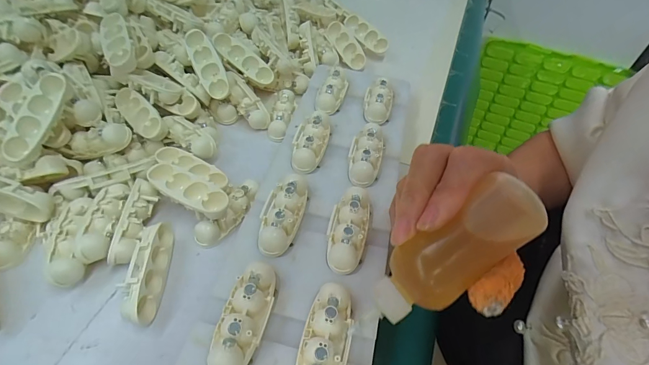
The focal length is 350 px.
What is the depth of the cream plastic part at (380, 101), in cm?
32.5
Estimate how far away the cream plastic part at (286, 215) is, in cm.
23.8
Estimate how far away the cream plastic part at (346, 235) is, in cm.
23.4
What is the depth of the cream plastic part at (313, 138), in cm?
28.4
